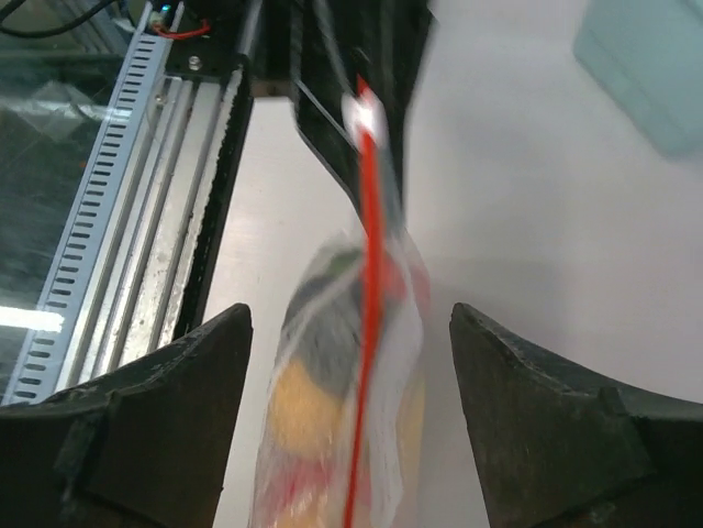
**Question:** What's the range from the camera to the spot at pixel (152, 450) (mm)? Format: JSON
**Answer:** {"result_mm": 76}

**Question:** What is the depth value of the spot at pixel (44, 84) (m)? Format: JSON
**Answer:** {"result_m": 0.453}

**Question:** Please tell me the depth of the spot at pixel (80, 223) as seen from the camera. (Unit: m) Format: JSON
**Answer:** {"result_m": 0.406}

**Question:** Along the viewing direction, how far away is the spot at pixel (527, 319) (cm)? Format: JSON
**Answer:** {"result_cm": 38.6}

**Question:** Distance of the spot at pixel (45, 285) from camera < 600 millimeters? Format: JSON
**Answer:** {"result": true}

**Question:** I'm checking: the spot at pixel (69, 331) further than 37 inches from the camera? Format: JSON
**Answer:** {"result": false}

